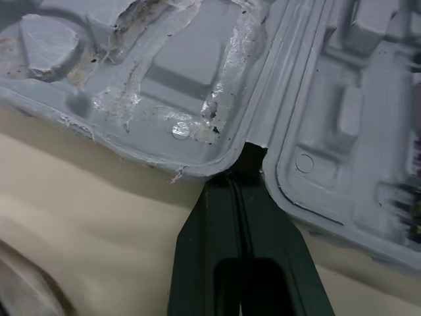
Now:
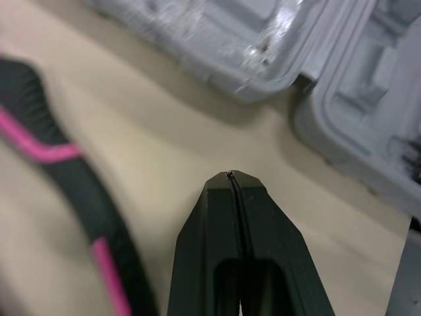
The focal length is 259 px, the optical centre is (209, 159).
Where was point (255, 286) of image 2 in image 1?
on the gripper
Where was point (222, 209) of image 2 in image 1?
on the gripper
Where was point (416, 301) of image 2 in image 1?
out of view
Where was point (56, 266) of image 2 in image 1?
out of view
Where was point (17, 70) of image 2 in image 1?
out of view
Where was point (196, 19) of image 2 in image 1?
moved
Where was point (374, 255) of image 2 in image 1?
out of view
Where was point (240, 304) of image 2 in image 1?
on the gripper
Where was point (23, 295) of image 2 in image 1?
out of view
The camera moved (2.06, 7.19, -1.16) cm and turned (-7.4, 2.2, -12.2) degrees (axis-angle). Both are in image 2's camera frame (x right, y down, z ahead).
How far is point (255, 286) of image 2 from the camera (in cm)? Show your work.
Match in image 1: it moves with the camera, so can't triangulate
Estimated depth ≈ 6.1 cm
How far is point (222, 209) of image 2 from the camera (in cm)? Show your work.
Match in image 1: it moves with the camera, so can't triangulate
Estimated depth ≈ 6.9 cm
